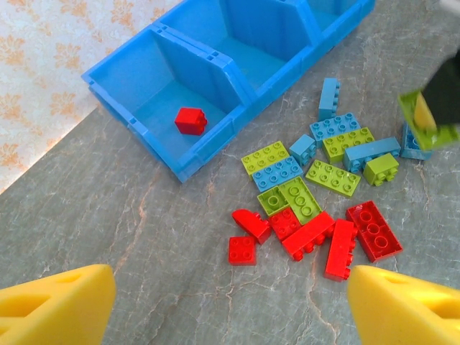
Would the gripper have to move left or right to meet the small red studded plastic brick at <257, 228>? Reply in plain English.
Relative to my fingers, the small red studded plastic brick at <257, 228> is on my right.
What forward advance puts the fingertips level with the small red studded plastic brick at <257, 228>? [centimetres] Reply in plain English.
Projected onto the approach axis, the distance from the fingertips to the small red studded plastic brick at <257, 228> comes to 21.0 cm.
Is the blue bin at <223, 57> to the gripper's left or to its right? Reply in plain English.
The blue bin at <223, 57> lies to the gripper's left.
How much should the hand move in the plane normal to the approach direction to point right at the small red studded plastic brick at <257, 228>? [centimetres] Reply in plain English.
In gripper coordinates, pointing the fingers straight at the small red studded plastic brick at <257, 228> calls for a shift of 3.3 cm to the right and 13.7 cm down.
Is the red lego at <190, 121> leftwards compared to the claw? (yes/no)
Yes
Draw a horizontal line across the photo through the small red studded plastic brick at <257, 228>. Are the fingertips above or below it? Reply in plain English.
The fingertips appear below the small red studded plastic brick at <257, 228> in the photo.
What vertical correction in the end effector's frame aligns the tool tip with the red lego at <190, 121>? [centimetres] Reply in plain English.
For the arm to point straight at the red lego at <190, 121>, its up/down shift in gripper coordinates is 5.1 cm down.
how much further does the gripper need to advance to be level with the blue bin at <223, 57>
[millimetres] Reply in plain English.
The axial distance from the jaws to the blue bin at <223, 57> is 354 mm.
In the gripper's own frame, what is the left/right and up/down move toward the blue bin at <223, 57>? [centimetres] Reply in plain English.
In the gripper's frame, pointing the fingers straight at the blue bin at <223, 57> calls for a shift of 1.1 cm to the left and 4.6 cm up.
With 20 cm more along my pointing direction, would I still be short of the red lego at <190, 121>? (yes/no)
Yes
